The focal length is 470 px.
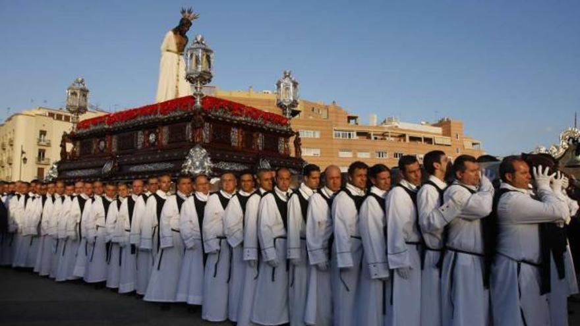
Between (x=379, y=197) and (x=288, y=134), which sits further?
(x=288, y=134)

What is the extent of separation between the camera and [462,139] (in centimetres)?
7112

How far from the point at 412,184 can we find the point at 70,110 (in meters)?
13.2

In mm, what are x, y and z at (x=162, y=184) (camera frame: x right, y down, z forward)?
(-2130, 363, 7871)

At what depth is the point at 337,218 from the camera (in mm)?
4938

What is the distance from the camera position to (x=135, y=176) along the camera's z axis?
33.7 feet

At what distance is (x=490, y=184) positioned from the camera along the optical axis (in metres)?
4.31

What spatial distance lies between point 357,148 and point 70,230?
53.5 metres

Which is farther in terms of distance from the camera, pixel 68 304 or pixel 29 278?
pixel 29 278

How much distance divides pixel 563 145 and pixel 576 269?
18.4ft

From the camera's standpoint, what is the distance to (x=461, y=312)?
408 cm

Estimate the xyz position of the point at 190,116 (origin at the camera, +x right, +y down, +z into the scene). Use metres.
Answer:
(-2.05, -0.97, 9.75)

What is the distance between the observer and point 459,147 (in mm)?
70312

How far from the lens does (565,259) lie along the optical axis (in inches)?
195

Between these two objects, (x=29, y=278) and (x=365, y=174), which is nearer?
(x=365, y=174)

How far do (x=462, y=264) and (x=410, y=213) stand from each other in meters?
0.65

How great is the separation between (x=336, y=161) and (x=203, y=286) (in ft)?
178

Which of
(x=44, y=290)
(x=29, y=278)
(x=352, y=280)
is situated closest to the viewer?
(x=352, y=280)

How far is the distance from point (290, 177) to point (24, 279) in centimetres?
714

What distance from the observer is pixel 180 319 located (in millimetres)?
6273

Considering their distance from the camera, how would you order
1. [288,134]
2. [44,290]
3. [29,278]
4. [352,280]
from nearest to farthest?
[352,280] < [44,290] < [29,278] < [288,134]

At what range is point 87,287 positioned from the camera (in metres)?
8.79

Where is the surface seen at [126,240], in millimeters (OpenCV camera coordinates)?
(-2832, 1333, 8148)
